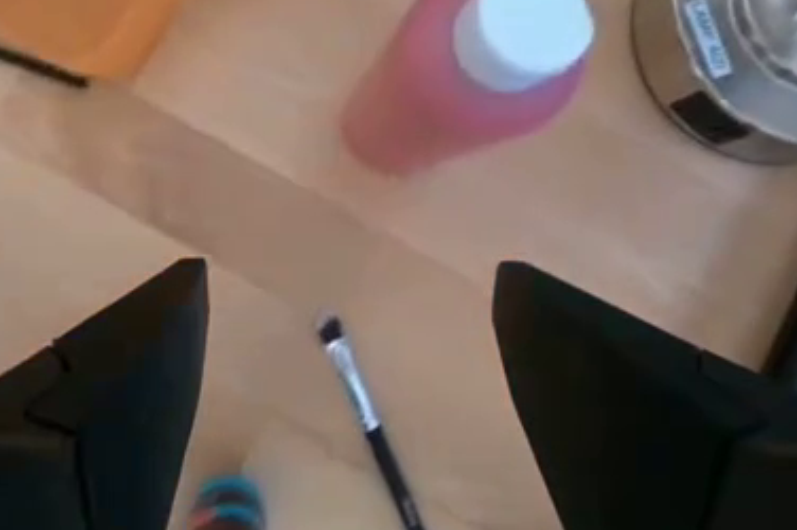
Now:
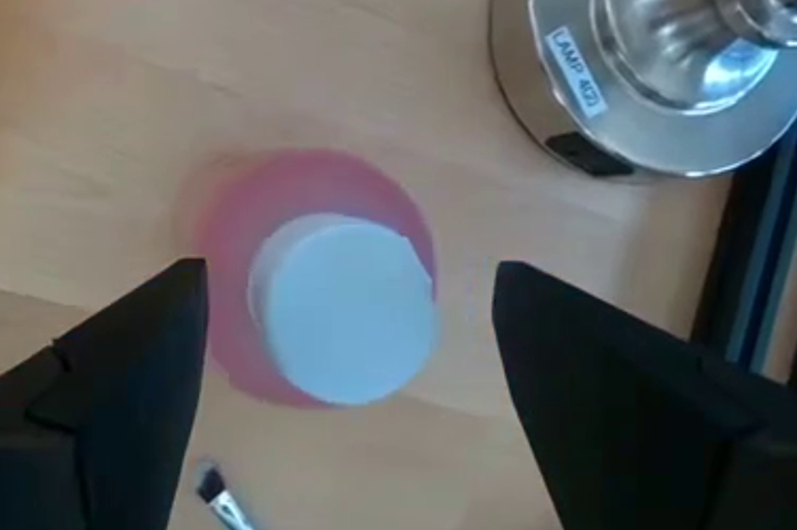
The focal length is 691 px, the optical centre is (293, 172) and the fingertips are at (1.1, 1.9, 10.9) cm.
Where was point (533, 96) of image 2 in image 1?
[666, 63]
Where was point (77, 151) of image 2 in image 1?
[279, 40]
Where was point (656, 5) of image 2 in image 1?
out of view
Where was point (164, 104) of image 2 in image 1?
[352, 17]
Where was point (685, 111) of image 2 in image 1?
out of view
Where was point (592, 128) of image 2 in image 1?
[716, 86]
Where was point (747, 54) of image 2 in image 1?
out of view
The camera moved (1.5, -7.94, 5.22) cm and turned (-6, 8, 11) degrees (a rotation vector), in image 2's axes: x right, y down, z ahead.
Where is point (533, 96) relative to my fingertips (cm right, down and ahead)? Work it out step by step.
In image 1: (666, 63)
Lens distortion: small
With the camera's turn undone = (666, 63) rotated by (6, -8, -11) degrees = (525, -62)
Parallax in y = -62 − 96 = -158 px
Pixels from centre = -62 − 172 = -234 px
Depth = (focal length × move down − pixels from centre × move ahead) / parallax = (691 × (-7.94) − (-234) × 5.22) / (-158) = (-5486.54 − (-1221.48)) / (-158) = -4265.06 / (-158) = 27.0 cm
Right of the camera = (x − centre x) × depth / focal length = (533 − 293) × 27.0 / 691 = 9.4 cm
Down from the camera = (y − centre y) × depth / focal length = (96 − 172) × 27.0 / 691 = -3.0 cm
Offset = (right, down, depth) − fingertips = (9.4, -3.0, 27.0) − (1.1, 1.9, 10.9) = (8.3, -4.9, 16.1) cm
Between the fingers? no
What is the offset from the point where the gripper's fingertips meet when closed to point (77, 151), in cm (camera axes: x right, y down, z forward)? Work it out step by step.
In image 1: (279, 40)
Lens distortion: small
With the camera's turn undone = (279, 40) rotated by (6, -8, -11) degrees = (147, -24)
Parallax in y = -24 − 151 = -175 px
Pixels from centre = -24 − 172 = -196 px
Depth = (focal length × move down − pixels from centre × move ahead) / parallax = (691 × (-7.94) − (-196) × 5.22) / (-175) = (-5486.54 − (-1023.12)) / (-175) = -4463.42 / (-175) = 25.5 cm
Right of the camera = (x − centre x) × depth / focal length = (77 − 293) × 25.5 / 691 = -8.0 cm
Down from the camera = (y − centre y) × depth / focal length = (151 − 172) × 25.5 / 691 = -0.8 cm
Offset = (right, down, depth) − fingertips = (-8.0, -0.8, 25.5) − (1.1, 1.9, 10.9) = (-9.1, -2.7, 14.6) cm
Between the fingers? no
